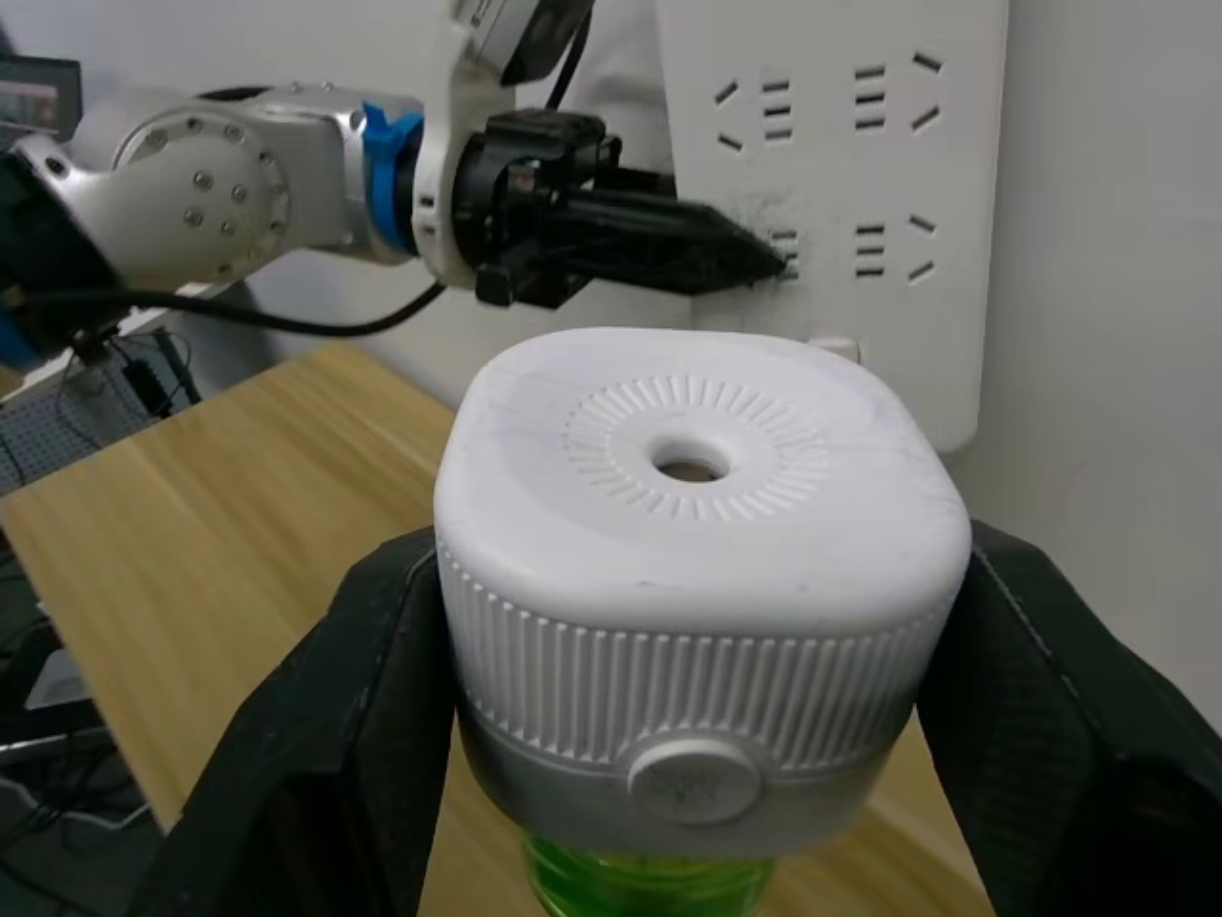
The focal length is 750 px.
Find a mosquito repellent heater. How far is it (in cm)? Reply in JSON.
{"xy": [697, 574], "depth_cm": 6.5}
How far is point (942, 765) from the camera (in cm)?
8.2
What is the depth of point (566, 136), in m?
0.234
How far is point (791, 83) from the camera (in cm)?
22.2
